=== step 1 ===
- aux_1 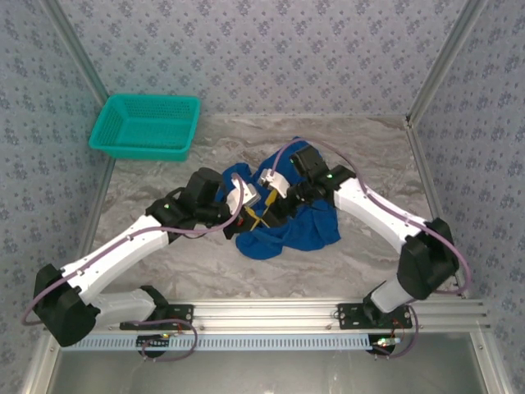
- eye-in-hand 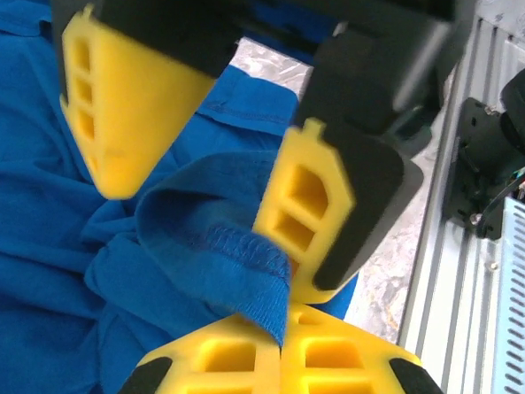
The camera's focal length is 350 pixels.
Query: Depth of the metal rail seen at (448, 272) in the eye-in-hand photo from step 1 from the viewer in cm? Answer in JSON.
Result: {"answer_cm": 34.2}
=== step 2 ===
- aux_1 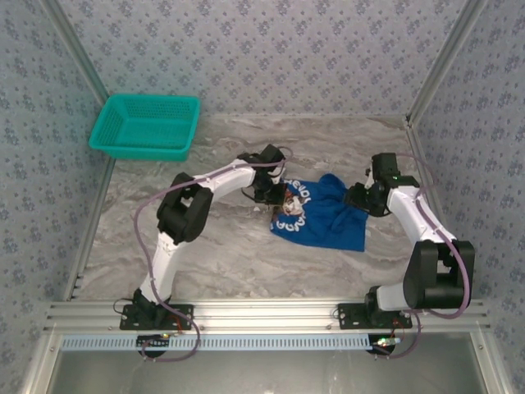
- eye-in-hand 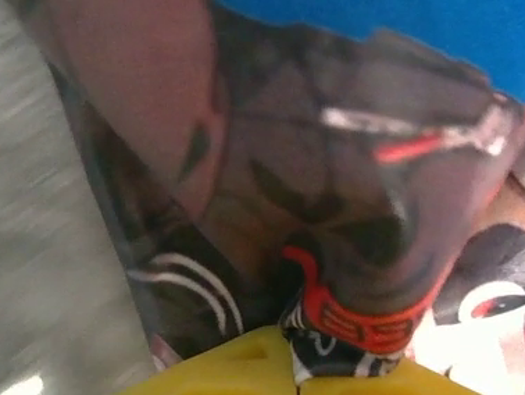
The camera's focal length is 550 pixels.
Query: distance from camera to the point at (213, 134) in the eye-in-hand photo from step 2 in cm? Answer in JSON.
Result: {"answer_cm": 6.3}
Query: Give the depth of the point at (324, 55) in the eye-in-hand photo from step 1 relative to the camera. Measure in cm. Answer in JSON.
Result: {"answer_cm": 6.3}
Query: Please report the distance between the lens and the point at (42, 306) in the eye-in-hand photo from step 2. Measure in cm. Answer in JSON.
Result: {"answer_cm": 8.1}
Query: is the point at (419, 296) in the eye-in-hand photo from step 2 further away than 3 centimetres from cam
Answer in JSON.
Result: {"answer": true}
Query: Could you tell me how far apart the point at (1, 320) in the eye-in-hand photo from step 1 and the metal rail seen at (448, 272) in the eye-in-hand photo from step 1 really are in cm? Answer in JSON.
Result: {"answer_cm": 37.0}
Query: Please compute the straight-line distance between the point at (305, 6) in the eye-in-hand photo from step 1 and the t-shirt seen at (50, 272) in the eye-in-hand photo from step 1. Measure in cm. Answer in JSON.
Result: {"answer_cm": 24.8}
